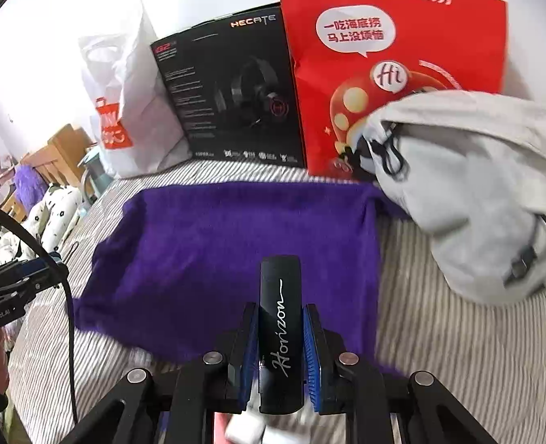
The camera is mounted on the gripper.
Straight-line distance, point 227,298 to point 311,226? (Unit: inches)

around 4.8 in

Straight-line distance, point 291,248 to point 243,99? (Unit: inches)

around 8.1 in

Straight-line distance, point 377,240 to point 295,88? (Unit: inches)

around 7.8 in

